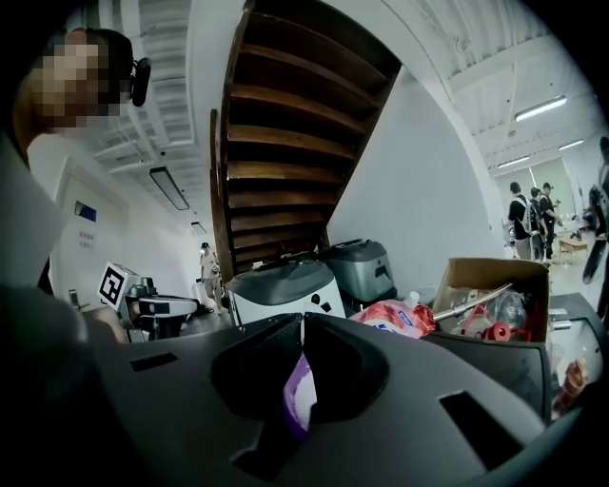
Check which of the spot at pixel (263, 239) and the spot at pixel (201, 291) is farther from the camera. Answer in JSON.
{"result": "spot at pixel (201, 291)"}
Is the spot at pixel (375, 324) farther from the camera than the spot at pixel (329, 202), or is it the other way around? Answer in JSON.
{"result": "spot at pixel (329, 202)"}
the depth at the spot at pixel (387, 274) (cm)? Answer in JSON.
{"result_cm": 106}
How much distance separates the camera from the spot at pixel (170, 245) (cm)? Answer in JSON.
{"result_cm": 247}
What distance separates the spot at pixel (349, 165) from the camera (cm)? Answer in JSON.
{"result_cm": 138}
